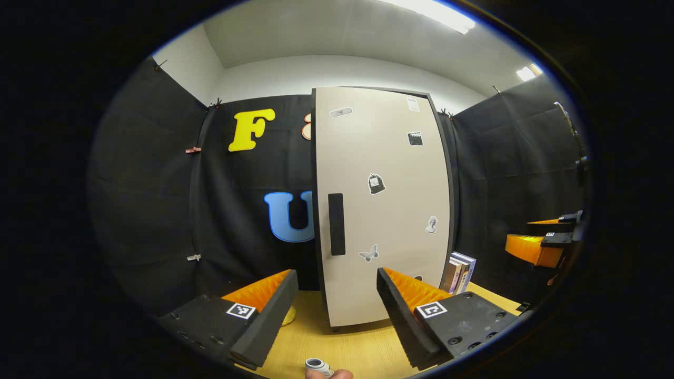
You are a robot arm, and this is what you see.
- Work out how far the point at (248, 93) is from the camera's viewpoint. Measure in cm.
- I'd estimate 94.2 cm.
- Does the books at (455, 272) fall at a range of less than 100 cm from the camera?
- yes
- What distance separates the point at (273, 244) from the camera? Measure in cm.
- Roughly 84.0 cm.
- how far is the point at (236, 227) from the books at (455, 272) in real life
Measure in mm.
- It comes to 1083 mm.
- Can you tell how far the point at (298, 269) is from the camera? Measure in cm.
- The depth is 84.1 cm.
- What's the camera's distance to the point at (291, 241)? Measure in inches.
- Estimated at 33.6 in.
